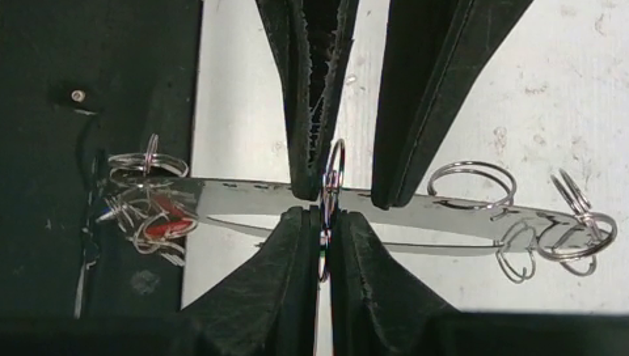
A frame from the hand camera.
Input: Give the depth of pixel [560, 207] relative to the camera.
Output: Roughly 0.427 metres.
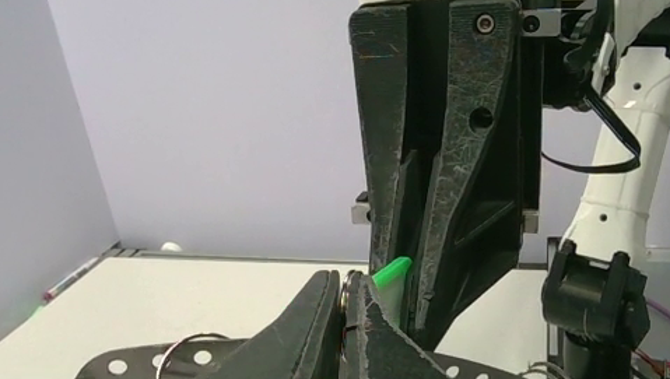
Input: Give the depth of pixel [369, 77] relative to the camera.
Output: Roughly 0.218 metres.
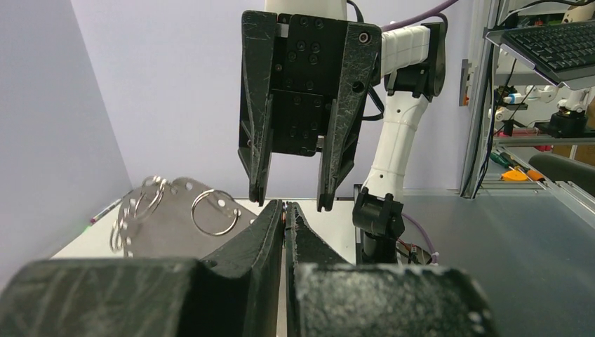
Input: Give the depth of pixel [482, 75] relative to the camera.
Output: Roughly 0.692 metres.
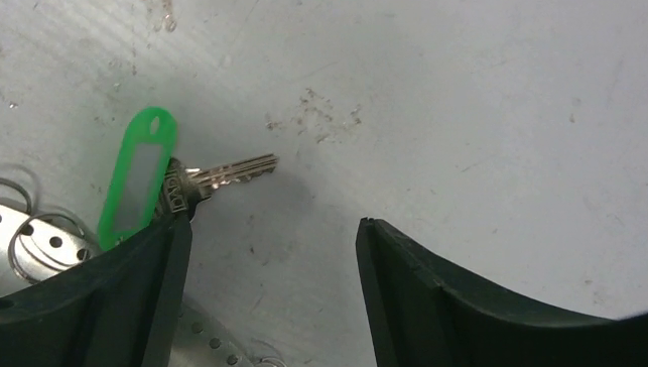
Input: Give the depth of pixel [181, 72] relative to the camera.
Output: Roughly 0.144 metres.
